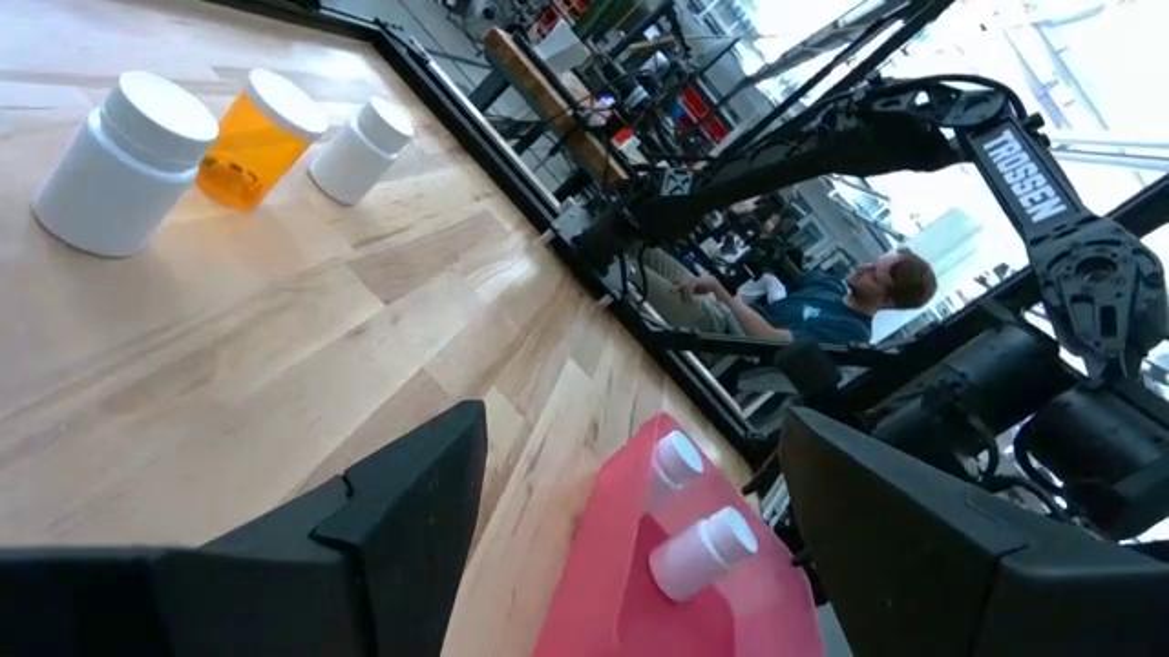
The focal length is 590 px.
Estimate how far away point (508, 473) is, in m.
0.373
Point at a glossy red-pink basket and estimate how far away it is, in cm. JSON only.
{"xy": [610, 619], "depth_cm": 24.9}
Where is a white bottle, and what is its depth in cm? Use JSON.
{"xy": [119, 181], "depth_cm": 22.7}
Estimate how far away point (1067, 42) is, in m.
3.986
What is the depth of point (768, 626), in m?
0.449
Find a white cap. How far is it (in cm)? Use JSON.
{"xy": [278, 97], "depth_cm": 30.9}
